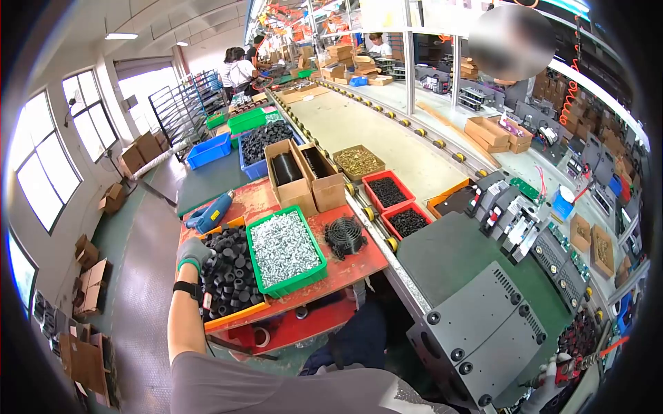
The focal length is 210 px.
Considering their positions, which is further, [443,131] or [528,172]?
[443,131]

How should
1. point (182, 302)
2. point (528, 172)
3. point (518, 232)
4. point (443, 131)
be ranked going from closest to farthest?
1. point (182, 302)
2. point (518, 232)
3. point (528, 172)
4. point (443, 131)

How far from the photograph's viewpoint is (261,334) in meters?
0.767

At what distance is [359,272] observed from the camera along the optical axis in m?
0.530

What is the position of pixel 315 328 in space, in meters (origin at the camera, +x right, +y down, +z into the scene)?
(-0.071, 0.535, 0.814)

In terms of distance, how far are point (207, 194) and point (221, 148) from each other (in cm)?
32.1

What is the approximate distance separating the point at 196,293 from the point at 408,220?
616 mm

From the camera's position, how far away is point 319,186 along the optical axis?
0.625 m

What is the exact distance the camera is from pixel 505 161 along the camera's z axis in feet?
2.426

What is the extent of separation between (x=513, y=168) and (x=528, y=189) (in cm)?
29.2

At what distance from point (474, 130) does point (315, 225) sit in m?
0.866

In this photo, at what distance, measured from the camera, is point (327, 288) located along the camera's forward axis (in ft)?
1.683

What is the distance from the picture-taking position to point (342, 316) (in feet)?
2.766

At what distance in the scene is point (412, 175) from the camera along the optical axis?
0.874 m

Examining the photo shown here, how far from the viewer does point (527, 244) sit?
0.393 m

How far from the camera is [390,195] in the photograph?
773 mm

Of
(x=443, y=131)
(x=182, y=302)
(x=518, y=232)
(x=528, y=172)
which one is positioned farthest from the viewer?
(x=443, y=131)

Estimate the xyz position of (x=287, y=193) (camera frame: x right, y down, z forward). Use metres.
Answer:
(-0.132, -0.039, 0.632)

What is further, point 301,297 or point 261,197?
point 261,197

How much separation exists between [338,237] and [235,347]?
2.237 feet

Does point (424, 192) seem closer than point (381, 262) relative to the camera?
No

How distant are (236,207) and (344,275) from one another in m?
0.528

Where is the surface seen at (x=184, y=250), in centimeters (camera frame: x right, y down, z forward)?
(-34.0, 10.2, 39.4)
